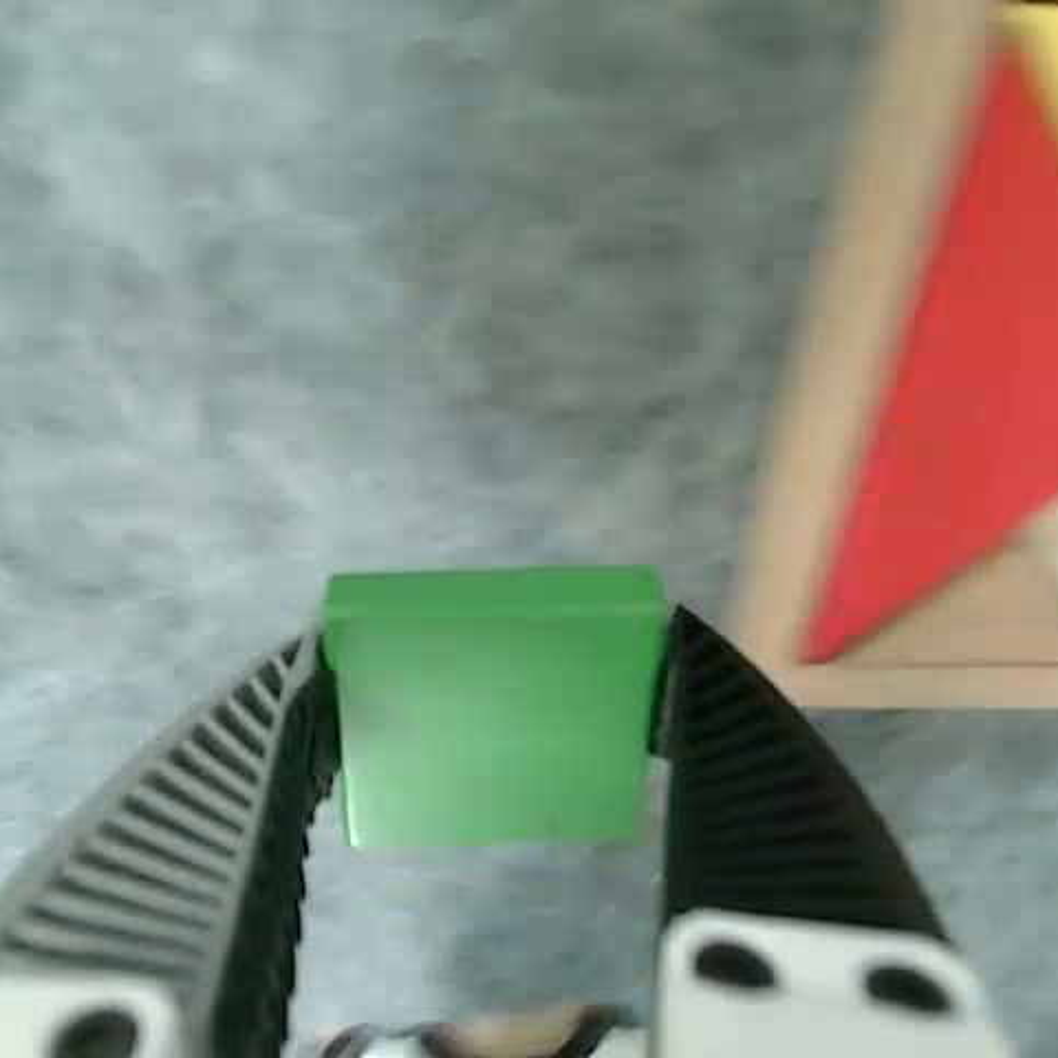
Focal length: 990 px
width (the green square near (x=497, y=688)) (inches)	1.4
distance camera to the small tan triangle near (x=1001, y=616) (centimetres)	17.7
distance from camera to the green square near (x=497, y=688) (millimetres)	114
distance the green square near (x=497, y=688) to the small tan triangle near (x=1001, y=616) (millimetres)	112
